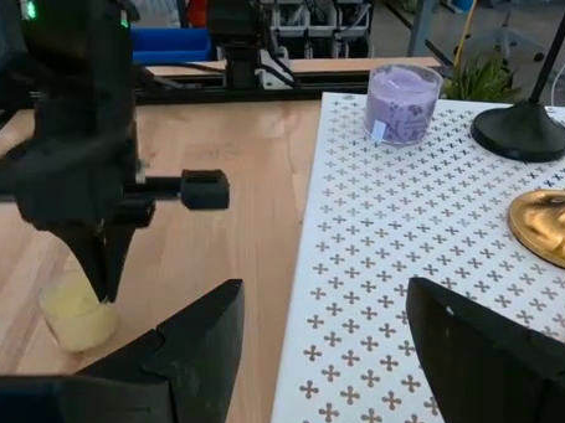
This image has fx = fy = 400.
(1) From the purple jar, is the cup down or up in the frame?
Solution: down
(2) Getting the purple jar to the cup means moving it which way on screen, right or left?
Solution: left
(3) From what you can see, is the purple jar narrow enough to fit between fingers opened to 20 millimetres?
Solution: nope
